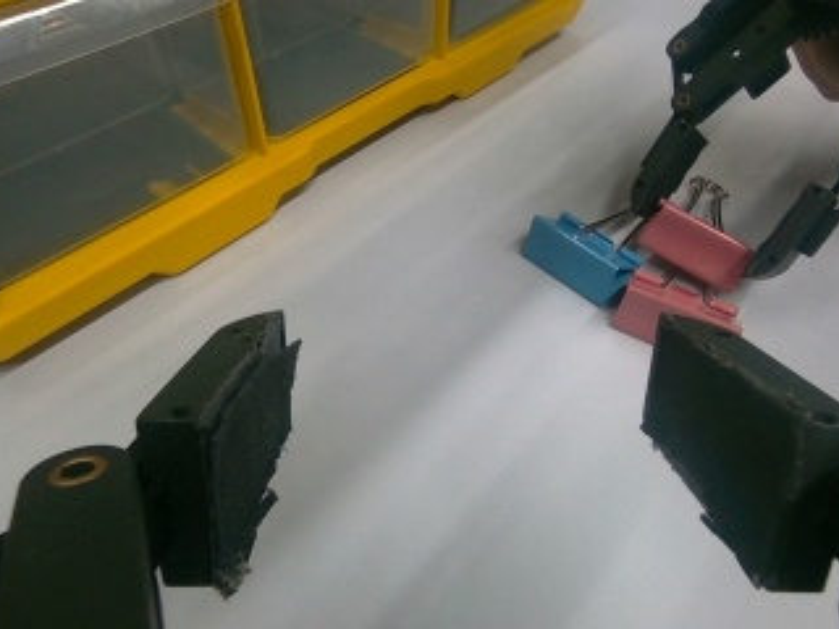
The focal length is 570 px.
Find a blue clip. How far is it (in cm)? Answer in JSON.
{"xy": [567, 247], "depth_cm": 23.1}
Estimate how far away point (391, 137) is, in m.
0.302
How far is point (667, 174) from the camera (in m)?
0.235
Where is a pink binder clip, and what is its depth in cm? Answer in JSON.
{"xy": [690, 242], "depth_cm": 22.2}
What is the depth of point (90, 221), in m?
0.208
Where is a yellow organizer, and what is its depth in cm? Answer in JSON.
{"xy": [98, 132], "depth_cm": 19.3}
